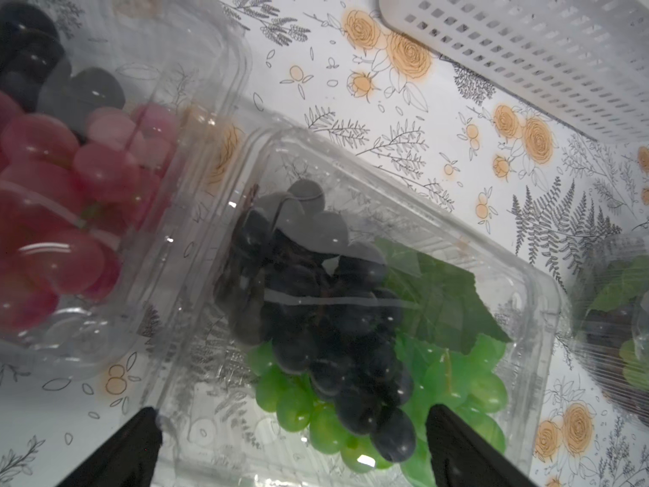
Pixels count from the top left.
**Please tell me the depth of the white perforated plastic basket seen at (594, 59) as seen from the camera. Roughly is fine.**
18 cm.

**what is distance of the green leaf seen at (629, 284) to the camera
Roughly is fine.**
23 cm.

**Aligning with the white perforated plastic basket seen at (594, 59). Lateral correction? Vertical correction? Roughly is fine.**
Right by 20 cm, up by 11 cm.

**Give the horizontal offset in the image from the fingertips to the green leaf seen at (629, 284). Roughly is fine.**
Right by 27 cm.

